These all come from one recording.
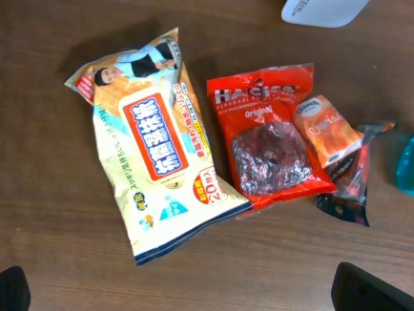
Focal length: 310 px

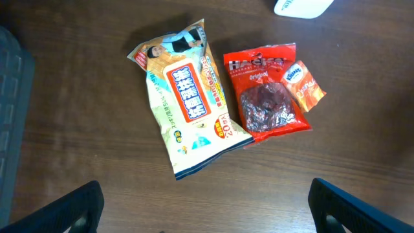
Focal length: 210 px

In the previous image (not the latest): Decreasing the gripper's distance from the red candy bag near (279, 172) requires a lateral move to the right.
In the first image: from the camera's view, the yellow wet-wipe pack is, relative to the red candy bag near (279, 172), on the left.
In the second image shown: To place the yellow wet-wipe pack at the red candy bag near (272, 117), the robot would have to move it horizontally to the right in the image.
